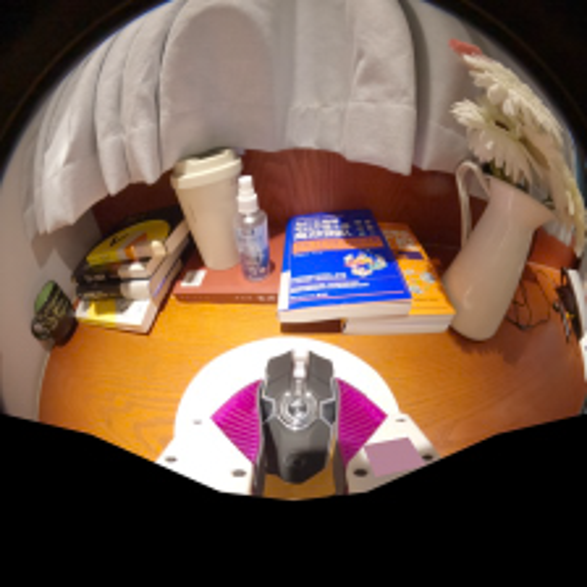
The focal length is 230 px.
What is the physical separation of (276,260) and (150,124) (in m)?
0.254

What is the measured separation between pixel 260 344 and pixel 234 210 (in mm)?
165

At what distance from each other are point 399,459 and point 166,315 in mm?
328

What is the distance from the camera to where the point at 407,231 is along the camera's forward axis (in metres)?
0.362

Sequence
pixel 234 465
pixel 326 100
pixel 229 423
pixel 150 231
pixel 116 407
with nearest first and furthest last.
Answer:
pixel 234 465, pixel 229 423, pixel 116 407, pixel 326 100, pixel 150 231

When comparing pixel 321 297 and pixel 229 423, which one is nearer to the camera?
pixel 229 423

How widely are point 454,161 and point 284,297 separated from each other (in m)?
0.292

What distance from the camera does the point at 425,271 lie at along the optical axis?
11.40 inches

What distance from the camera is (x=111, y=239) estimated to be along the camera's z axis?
0.301 metres

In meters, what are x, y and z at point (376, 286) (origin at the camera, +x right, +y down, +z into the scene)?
(0.091, -0.006, 0.243)

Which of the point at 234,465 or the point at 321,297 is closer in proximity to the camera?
the point at 234,465

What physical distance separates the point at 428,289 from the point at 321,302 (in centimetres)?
15.2

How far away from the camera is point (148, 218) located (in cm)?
33.4

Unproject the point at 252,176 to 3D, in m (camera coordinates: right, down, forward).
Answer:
(-0.067, -0.188, 0.335)

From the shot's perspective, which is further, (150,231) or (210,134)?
(150,231)

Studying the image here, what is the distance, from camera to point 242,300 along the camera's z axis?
302mm

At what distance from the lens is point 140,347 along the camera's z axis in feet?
0.846

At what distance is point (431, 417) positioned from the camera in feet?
0.607

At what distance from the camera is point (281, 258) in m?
0.335

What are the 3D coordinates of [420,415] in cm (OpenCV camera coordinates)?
(13.5, 13.1, 19.0)

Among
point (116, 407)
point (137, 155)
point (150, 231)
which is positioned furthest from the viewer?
point (150, 231)

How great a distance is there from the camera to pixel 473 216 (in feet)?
1.128

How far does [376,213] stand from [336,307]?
0.237m
